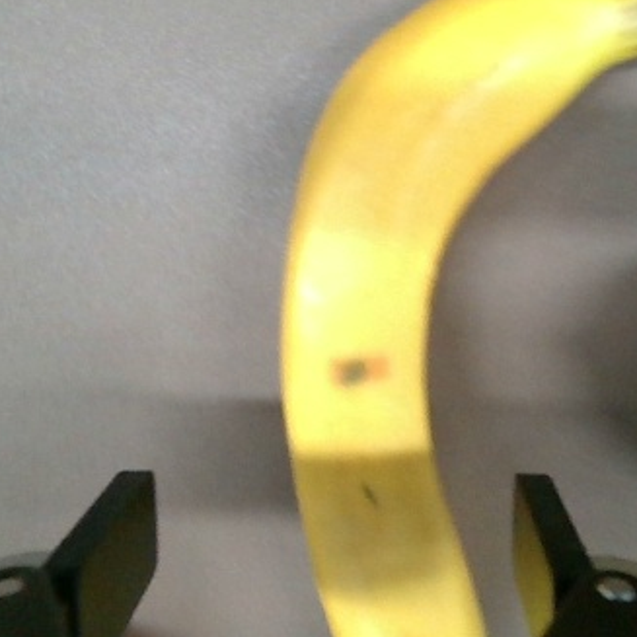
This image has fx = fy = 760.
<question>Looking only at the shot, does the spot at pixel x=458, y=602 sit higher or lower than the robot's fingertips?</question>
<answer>Lower.</answer>
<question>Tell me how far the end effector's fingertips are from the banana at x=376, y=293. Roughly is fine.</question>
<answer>Roughly 5 centimeters.</answer>
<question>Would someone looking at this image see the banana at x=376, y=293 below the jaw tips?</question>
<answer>No.</answer>
